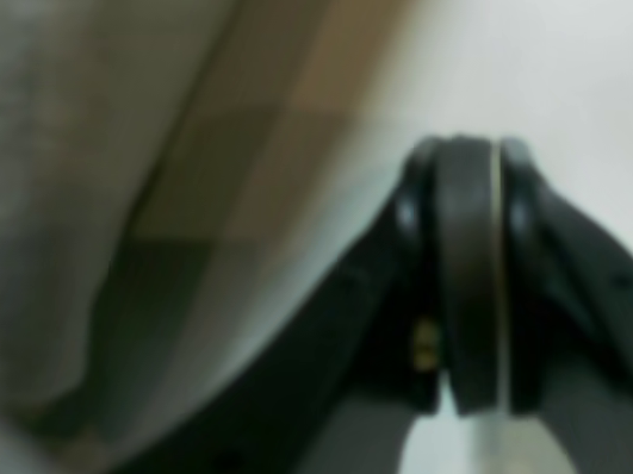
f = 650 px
Out of pixel x=609, y=461 and pixel x=341, y=230, which one is the farther away? Answer: Pixel x=341, y=230.
In three-dimensional space, how far apart are pixel x=175, y=393 and pixel x=609, y=461? No need to be exact. Answer: About 11 centimetres.
Which is closer: pixel x=126, y=430, pixel x=625, y=94? Answer: Pixel x=625, y=94.
